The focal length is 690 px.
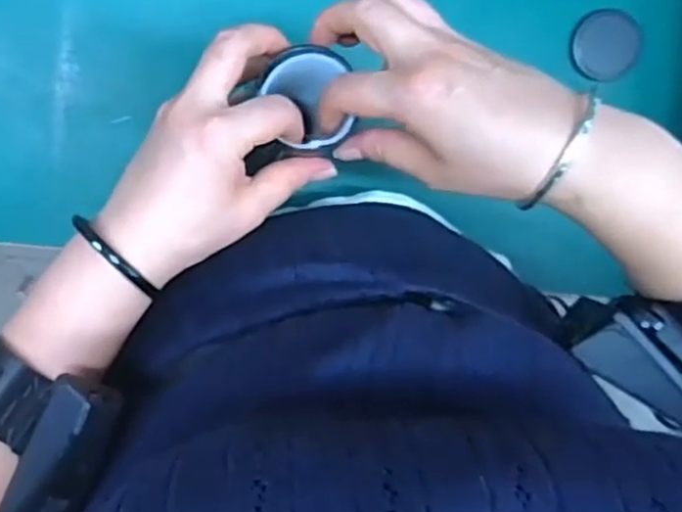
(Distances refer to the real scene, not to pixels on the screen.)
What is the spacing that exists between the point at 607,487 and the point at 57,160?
15.88 inches

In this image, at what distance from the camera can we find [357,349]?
0.28 m

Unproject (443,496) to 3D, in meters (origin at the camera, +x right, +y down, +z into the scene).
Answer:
(0.024, 0.062, 0.195)

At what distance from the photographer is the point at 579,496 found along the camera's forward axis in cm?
20.4

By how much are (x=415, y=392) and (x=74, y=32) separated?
36.3cm

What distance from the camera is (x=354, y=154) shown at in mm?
368

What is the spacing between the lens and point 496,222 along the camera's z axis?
1.934ft

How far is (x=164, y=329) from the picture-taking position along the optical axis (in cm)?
34.5

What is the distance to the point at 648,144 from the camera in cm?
32.4

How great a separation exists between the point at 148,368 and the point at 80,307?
49 millimetres

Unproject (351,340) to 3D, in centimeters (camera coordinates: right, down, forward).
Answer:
(0.1, 3.3, 28.8)

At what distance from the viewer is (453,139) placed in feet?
1.05

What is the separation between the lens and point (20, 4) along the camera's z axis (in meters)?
0.44

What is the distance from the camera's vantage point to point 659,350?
34.9 centimetres

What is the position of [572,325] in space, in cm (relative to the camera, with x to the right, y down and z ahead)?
(10.1, 3.0, 35.2)

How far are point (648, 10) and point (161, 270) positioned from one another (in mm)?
430
